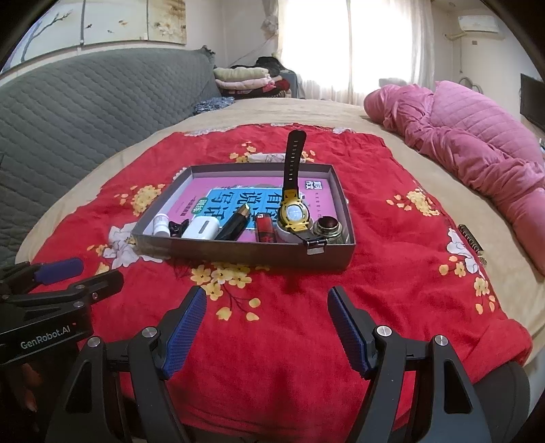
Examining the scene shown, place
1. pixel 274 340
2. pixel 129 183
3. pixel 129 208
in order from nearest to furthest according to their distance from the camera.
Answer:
pixel 274 340 < pixel 129 208 < pixel 129 183

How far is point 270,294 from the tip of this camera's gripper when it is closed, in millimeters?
102

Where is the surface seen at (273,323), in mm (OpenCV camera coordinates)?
(4, 89, 196)

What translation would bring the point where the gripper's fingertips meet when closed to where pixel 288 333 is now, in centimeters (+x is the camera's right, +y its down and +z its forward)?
(1.8, 5.9, 5.7)

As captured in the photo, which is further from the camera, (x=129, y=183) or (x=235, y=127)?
(x=235, y=127)

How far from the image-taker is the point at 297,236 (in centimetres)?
23.9

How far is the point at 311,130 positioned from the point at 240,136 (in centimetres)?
25.5

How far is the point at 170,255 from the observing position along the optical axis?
0.904ft

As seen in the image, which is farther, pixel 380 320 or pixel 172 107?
pixel 172 107

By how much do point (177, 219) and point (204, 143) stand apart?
404 mm

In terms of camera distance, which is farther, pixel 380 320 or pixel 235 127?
pixel 235 127

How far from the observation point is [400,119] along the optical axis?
0.685 metres

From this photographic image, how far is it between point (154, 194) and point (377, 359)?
18.42 inches

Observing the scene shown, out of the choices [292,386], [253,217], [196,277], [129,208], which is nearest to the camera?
[292,386]

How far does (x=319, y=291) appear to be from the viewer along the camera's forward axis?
0.742 feet

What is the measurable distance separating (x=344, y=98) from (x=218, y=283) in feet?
9.555

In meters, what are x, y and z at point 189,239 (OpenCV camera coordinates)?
(-0.097, 0.007, 0.245)

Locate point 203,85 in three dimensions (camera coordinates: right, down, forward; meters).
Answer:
(-0.521, -1.190, 1.323)

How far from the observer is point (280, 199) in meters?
0.352

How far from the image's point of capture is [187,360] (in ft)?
0.530

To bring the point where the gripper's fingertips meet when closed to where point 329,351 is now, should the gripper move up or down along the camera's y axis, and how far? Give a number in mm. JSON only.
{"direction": "down", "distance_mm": 71}

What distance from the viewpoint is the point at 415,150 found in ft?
2.068

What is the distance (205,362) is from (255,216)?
218 millimetres

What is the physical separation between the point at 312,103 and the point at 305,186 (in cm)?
133.2

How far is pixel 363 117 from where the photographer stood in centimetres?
102.5

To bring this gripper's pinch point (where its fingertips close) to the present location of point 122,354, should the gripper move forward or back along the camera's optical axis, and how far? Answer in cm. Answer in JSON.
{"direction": "back", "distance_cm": 7.0}

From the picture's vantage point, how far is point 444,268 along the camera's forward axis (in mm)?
210
